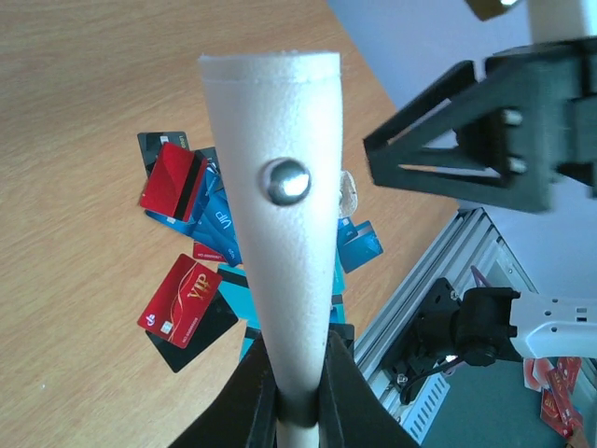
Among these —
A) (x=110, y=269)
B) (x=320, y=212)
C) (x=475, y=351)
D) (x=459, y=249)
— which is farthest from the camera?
(x=459, y=249)

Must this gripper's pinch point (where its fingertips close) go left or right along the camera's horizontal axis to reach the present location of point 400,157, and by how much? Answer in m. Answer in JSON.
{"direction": "right", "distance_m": 0.050}

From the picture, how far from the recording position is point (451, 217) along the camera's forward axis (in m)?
0.671

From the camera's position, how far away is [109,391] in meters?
0.329

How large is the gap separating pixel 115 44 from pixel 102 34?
0.017 meters

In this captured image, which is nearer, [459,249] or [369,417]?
[369,417]

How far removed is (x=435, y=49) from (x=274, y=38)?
276mm

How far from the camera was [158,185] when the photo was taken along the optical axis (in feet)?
1.313

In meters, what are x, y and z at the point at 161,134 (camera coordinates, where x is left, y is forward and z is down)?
(0.155, 0.421, -0.100)

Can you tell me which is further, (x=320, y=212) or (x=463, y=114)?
(x=463, y=114)

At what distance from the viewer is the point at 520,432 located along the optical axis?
0.591m

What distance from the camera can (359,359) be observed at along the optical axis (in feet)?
1.579

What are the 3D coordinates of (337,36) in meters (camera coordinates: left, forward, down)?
(-0.073, 0.640, -0.325)

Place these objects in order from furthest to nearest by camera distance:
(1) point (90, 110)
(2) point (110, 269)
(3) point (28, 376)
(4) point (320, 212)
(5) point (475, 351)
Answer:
(5) point (475, 351), (1) point (90, 110), (2) point (110, 269), (3) point (28, 376), (4) point (320, 212)

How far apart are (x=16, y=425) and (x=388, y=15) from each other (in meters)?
0.734

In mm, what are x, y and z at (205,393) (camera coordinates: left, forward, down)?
(92, 370, 175)

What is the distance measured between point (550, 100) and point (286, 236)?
0.472 ft

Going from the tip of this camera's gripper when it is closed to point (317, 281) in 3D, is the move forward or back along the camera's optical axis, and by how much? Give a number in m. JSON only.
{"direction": "back", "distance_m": 0.039}

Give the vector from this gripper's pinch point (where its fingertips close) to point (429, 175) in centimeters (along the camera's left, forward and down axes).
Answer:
(-6.4, 8.0, -5.6)

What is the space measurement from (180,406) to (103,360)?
0.086 metres

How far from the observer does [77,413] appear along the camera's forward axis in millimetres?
312

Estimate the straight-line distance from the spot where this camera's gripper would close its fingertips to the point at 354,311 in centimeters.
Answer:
41.9

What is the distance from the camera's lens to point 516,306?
1.374ft

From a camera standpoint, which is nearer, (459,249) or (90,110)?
(90,110)

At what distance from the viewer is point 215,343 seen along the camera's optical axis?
38.9 centimetres

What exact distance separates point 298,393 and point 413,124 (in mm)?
184

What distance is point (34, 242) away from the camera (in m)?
0.330
